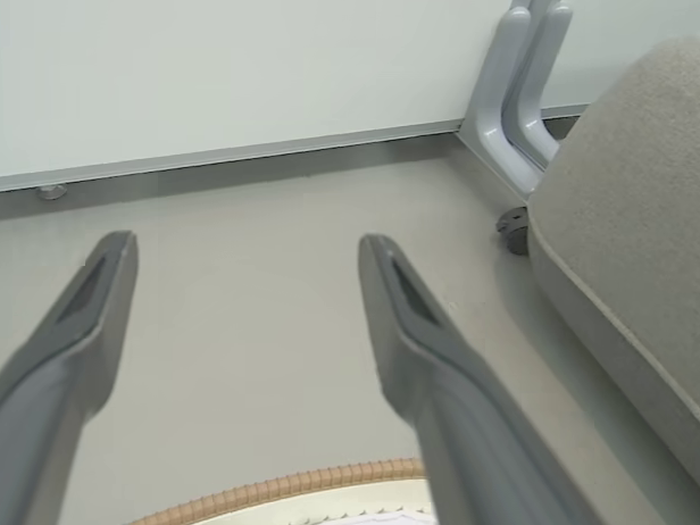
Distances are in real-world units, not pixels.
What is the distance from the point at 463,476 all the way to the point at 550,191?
0.553 metres

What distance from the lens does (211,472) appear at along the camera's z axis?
0.479 m

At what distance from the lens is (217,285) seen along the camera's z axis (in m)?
0.616

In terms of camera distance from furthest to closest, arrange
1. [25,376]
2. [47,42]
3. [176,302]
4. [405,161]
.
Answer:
[405,161] > [176,302] > [47,42] > [25,376]

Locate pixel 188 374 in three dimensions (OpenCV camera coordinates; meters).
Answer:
(-0.157, 0.110, 0.534)

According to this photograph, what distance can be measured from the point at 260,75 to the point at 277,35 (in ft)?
0.159

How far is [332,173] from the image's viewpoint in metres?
0.797

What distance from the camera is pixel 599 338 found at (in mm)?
572

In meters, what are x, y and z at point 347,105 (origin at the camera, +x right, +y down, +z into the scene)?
(-0.003, -0.198, 0.695)

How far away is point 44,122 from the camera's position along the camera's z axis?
20.66 inches

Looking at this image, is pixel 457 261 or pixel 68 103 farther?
pixel 457 261

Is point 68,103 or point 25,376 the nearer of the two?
point 25,376

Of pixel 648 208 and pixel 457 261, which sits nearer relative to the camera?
pixel 648 208

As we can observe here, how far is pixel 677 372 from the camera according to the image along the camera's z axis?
497 millimetres

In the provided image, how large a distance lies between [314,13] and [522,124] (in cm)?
36.9

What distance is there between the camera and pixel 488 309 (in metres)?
0.681

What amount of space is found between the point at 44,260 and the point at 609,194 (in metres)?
0.570

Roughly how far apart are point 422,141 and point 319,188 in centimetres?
21.1

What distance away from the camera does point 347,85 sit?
2.210 feet

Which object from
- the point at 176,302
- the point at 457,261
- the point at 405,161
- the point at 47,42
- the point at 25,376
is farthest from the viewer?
the point at 405,161

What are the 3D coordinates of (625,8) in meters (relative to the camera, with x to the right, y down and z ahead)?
(0.365, -0.342, 0.796)

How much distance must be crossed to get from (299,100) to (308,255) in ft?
0.614

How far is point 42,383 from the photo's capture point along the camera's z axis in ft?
0.228
